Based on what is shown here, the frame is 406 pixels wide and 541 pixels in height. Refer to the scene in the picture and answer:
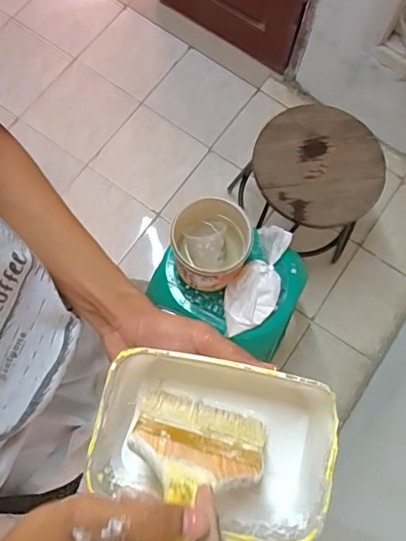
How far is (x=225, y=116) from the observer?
5.337ft

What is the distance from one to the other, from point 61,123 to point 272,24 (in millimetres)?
785

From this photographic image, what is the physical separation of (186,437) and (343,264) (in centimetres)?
132.0

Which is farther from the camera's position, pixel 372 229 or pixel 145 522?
pixel 372 229

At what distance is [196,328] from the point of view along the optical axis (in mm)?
396

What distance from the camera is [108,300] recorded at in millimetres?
422

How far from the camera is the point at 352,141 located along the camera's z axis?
1.175 meters

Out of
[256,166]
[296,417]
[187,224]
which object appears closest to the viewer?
[296,417]

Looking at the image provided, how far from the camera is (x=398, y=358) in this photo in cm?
151.2

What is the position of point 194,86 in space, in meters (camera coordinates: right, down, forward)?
(-0.028, -0.634, 1.651)

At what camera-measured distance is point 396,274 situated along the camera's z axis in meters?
1.557

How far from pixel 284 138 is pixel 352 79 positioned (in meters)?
0.519

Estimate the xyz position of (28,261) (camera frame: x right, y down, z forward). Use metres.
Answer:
(-0.138, -0.008, 0.391)

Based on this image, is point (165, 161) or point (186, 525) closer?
point (186, 525)

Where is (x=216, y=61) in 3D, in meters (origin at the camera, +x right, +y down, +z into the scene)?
(0.050, -0.763, 1.744)

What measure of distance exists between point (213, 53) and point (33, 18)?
79.2 centimetres

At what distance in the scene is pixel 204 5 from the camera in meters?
1.664

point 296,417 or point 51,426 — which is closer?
point 296,417

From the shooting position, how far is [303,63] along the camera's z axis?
1589mm

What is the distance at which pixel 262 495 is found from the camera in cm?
39.8

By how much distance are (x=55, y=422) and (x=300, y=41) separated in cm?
143.2

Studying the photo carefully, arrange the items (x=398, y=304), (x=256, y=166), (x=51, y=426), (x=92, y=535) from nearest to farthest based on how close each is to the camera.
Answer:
1. (x=92, y=535)
2. (x=51, y=426)
3. (x=256, y=166)
4. (x=398, y=304)

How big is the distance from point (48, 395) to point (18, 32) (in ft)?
5.762
